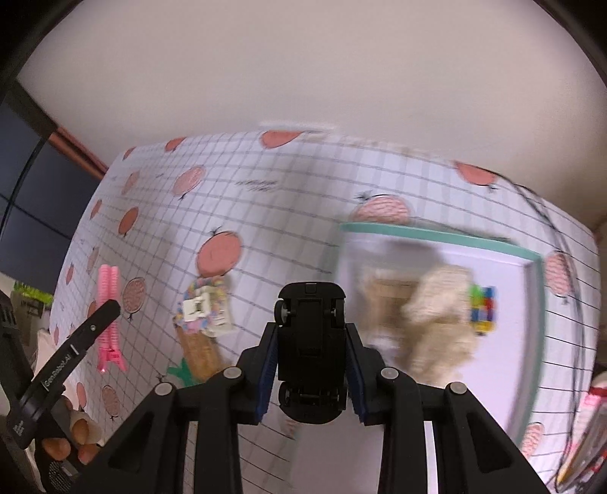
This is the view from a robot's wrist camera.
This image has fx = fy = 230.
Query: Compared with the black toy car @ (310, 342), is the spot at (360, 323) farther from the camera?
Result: Yes
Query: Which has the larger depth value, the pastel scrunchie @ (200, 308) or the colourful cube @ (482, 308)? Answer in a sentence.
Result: The pastel scrunchie is the more distant one.
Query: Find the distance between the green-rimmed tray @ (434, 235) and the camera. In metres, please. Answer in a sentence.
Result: The green-rimmed tray @ (434, 235) sits about 0.199 m away.
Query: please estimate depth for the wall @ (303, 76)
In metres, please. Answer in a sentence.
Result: The camera is 0.272 m from the wall @ (303, 76).
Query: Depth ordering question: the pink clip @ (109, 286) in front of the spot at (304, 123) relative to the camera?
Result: Yes
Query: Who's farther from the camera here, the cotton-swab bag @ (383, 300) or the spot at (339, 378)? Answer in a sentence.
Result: The farther one is the cotton-swab bag @ (383, 300).
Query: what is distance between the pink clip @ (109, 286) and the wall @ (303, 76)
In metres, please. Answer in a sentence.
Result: They're about 0.382 m apart.
